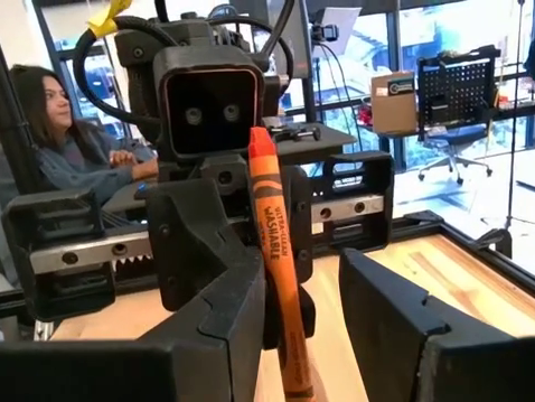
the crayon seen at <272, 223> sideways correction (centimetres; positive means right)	-1.1
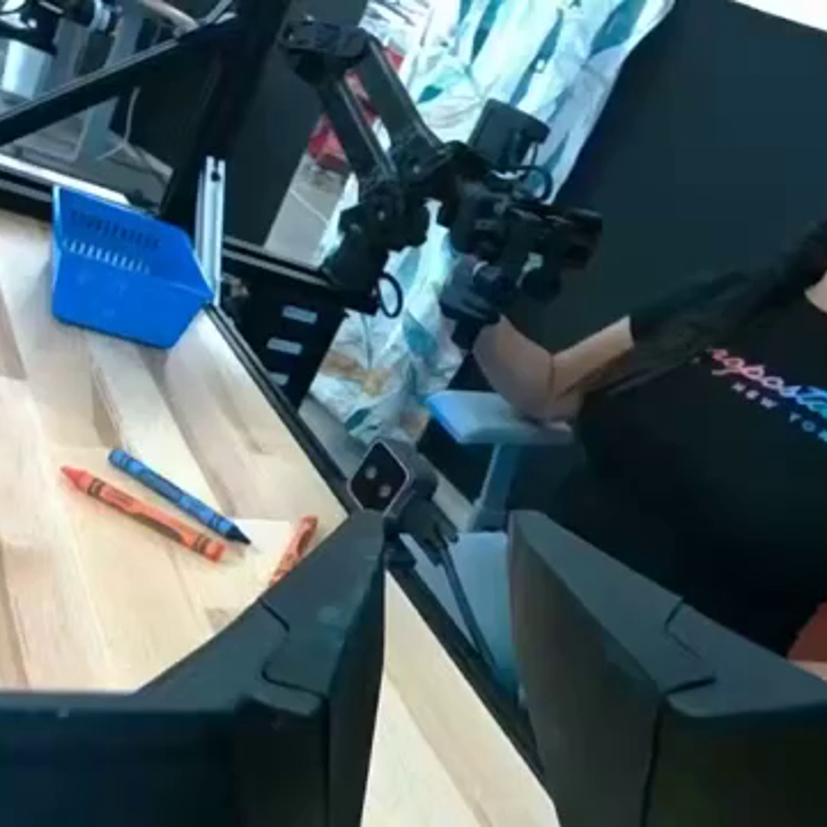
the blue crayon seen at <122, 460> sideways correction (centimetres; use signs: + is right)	-15.9
